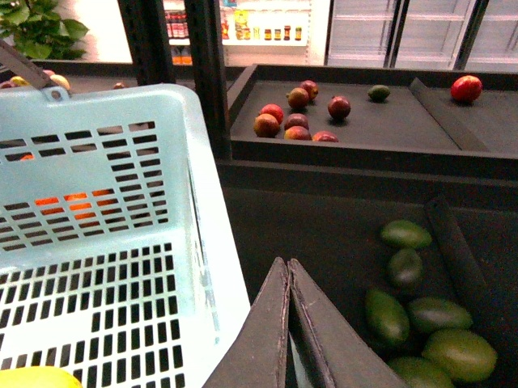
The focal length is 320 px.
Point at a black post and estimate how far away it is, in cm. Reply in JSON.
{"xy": [142, 15], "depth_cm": 68.7}
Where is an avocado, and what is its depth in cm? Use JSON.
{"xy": [459, 351], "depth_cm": 43.1}
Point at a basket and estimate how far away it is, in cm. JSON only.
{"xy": [123, 291], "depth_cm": 37.3}
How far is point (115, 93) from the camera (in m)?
0.30
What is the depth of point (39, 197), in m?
0.34
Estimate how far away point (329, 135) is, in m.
0.89
